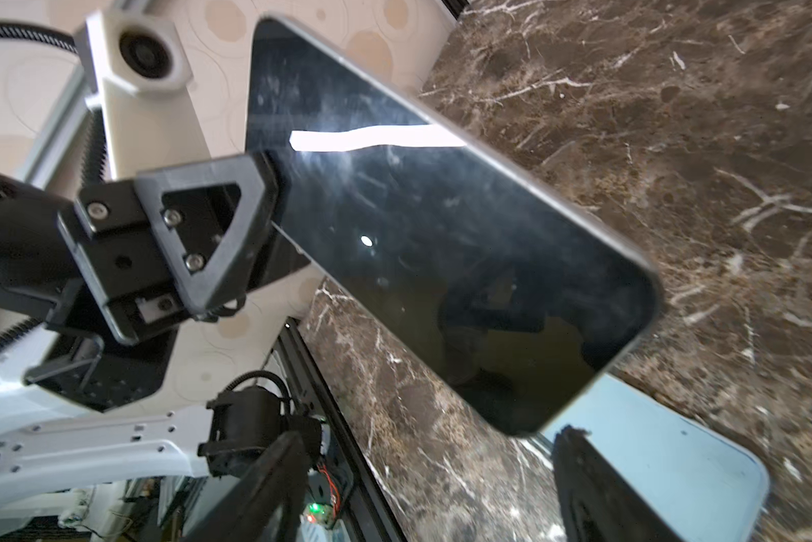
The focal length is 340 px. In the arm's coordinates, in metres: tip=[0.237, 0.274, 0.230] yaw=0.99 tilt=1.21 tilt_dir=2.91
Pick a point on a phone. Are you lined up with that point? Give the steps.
Phone: at (517, 296)
Going straight down, the gripper lands at: (650, 480)
Gap right in the picture ≈ 0.035 m, ignoring height (the point only appears left of the landing spot because of the viewpoint)
Gap up in the picture ≈ 0.030 m
Picture right, in the arm's axes = (cos(yaw), sin(yaw)) = (cos(0.99), sin(0.99)) = (0.549, 0.836)
Picture up, in the arm's axes = (-sin(yaw), cos(yaw)) = (-0.836, 0.549)
Move = gap right * picture right + gap up * picture up = 0.035 * (0.549, 0.836) + 0.030 * (-0.836, 0.549) = (-0.006, 0.046) m
Target = tip + move = (0.237, 0.274) + (-0.006, 0.046) = (0.231, 0.320) m
Distance to move = sqrt((-0.006)^2 + 0.046^2) = 0.046 m
Lined up (within 0.02 m)? 0.046 >= 0.02, so no
